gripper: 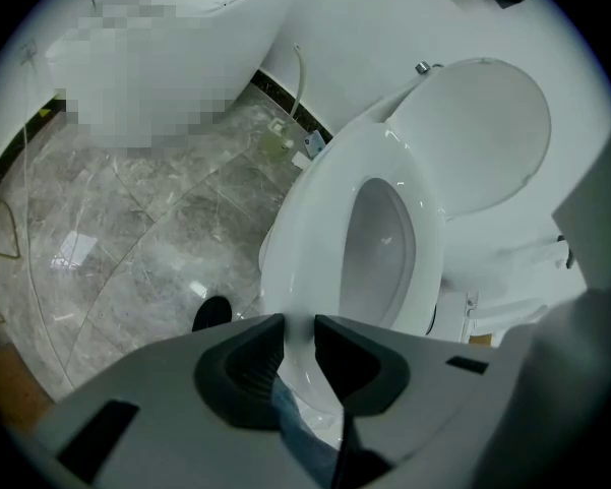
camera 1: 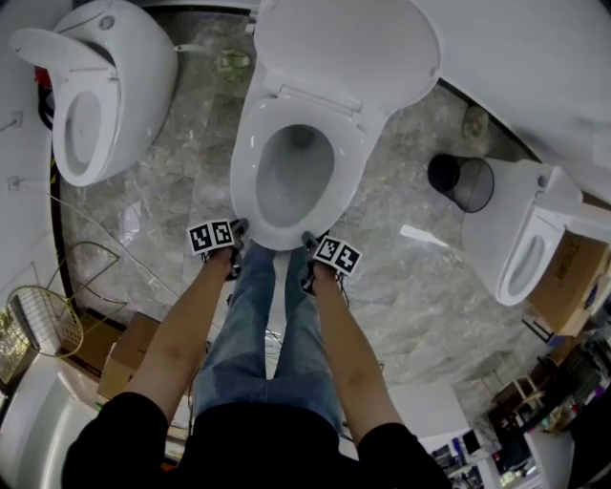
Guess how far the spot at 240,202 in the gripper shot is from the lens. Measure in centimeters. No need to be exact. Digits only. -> 50
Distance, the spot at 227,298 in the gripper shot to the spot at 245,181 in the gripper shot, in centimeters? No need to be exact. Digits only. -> 41
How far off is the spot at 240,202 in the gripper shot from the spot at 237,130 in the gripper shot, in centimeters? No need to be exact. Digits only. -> 34
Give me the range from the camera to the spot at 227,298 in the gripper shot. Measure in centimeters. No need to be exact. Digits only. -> 44
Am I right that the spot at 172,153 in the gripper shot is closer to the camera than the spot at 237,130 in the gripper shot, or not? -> yes
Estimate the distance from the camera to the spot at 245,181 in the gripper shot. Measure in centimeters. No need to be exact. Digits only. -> 51
